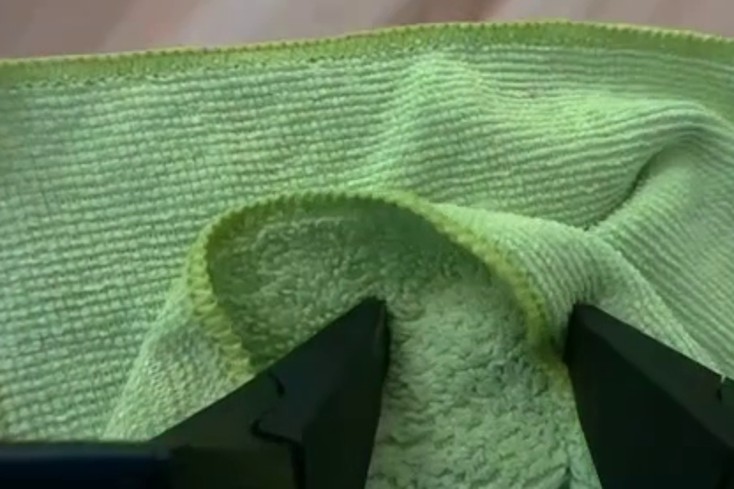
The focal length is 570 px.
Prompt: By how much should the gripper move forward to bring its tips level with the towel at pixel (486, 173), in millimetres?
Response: 9mm

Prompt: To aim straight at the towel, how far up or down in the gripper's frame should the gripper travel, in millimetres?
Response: 29mm up

